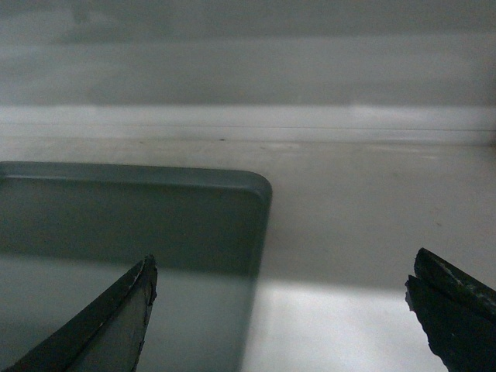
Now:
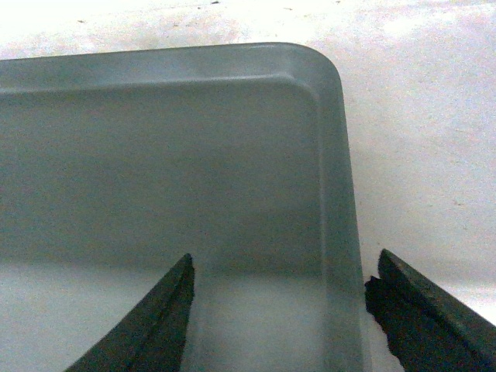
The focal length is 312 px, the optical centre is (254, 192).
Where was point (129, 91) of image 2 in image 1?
[170, 186]
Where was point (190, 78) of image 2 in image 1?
[204, 183]
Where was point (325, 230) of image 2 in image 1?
[261, 258]
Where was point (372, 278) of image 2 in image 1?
on the gripper
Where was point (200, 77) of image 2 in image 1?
[209, 183]
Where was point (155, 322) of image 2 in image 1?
on the gripper
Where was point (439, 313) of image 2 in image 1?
on the gripper
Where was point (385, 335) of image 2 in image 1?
on the gripper
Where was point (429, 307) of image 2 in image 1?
on the gripper
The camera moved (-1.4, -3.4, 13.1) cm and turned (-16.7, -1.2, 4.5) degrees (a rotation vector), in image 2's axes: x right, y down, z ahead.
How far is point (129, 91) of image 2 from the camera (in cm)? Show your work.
In image 1: (170, 186)
Lens distortion: small
Without the rotation = (170, 186) rotated by (16.7, 1.2, -4.5) degrees = (169, 99)
Shift in x = 169 - 129 = 40 px
Pixels from centre = 169 - 254 = -85 px
Depth = (focal length * move right - pixels from centre * move ahead) / shift = (312 * (-1.4) - (-85) * 13.1) / 40 = (-436.8 - (-1113.5)) / 40 = 676.7 / 40 = 16.9 cm
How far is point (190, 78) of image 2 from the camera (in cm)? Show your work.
In image 1: (204, 183)
Lens distortion: small
Without the rotation = (204, 183) rotated by (16.7, 1.2, -4.5) degrees = (204, 93)
Shift in y = 93 - 78 = 15 px
Pixels from centre = 93 - 192 = -99 px
Depth = (focal length * move down - pixels from centre * move ahead) / shift = (312 * (-3.4) - (-99) * 13.1) / 15 = (-1060.8 - (-1296.9)) / 15 = 236.1 / 15 = 15.7 cm
